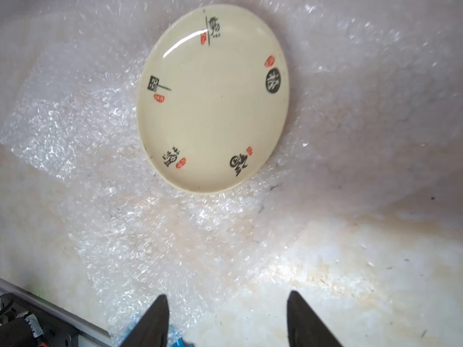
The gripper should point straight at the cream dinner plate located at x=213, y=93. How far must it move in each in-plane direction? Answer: Left by 0.012 meters, up by 0.072 meters
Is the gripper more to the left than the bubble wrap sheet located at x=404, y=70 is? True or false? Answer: True
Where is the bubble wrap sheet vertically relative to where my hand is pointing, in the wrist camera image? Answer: Up by 0.090 meters
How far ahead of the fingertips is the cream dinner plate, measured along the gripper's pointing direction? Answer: 0.157 meters
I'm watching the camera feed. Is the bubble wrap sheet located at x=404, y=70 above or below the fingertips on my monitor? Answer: Above
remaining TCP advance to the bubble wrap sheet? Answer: 0.108 meters
